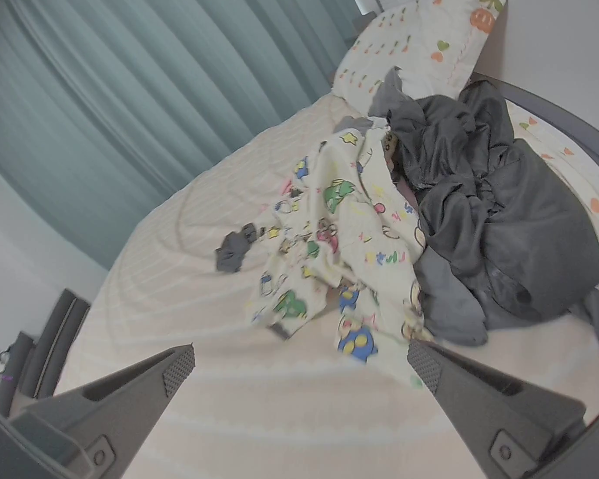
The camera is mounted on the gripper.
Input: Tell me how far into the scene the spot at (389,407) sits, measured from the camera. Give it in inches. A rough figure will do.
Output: 7 inches.
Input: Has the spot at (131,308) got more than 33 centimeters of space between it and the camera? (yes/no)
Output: Yes
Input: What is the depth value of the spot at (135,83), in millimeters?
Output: 1015 millimeters from the camera.
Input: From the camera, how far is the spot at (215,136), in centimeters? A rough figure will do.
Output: It's about 133 centimeters away.
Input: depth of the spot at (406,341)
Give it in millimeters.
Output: I'd estimate 201 millimeters.
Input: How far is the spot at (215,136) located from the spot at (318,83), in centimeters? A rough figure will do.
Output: Close to 73 centimeters.
